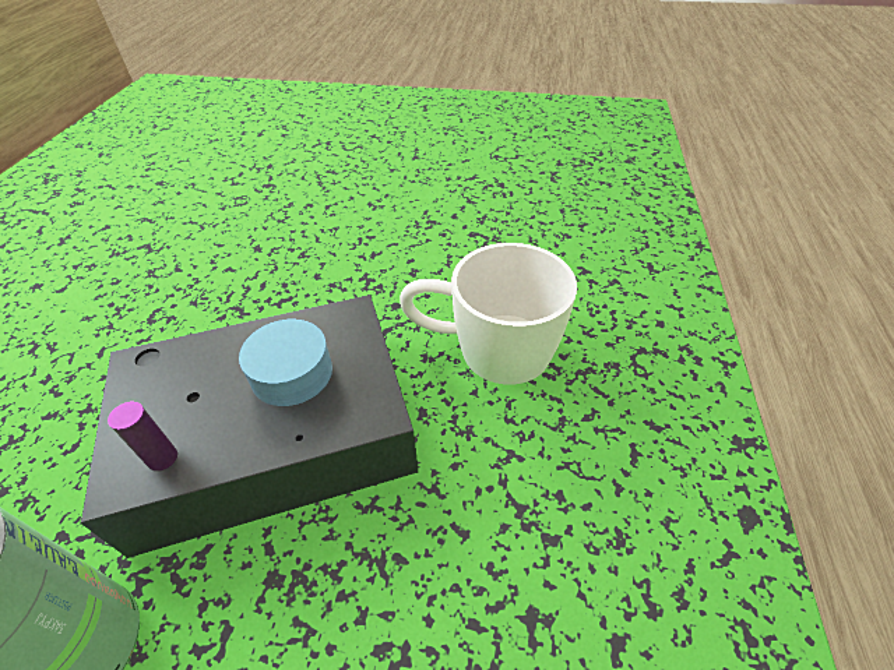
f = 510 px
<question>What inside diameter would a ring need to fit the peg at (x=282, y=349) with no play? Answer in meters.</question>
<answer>0.053 m</answer>
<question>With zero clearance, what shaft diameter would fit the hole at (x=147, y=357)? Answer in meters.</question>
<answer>0.016 m</answer>
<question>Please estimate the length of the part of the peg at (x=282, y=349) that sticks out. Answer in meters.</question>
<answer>0.024 m</answer>
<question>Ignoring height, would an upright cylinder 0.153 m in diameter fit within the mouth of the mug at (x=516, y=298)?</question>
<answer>no</answer>
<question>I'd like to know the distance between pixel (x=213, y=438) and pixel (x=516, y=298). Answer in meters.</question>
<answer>0.247 m</answer>
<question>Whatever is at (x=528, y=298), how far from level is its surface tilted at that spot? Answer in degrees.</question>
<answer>82°</answer>
